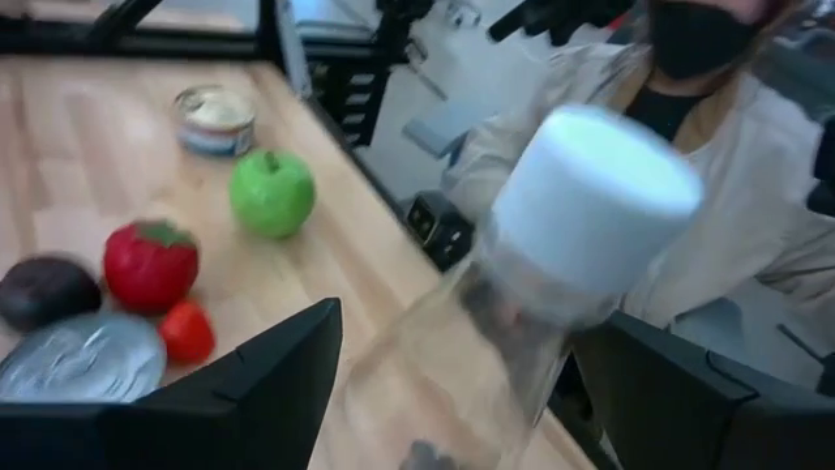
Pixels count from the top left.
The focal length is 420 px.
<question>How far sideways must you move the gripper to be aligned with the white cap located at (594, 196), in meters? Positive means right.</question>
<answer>0.018</answer>
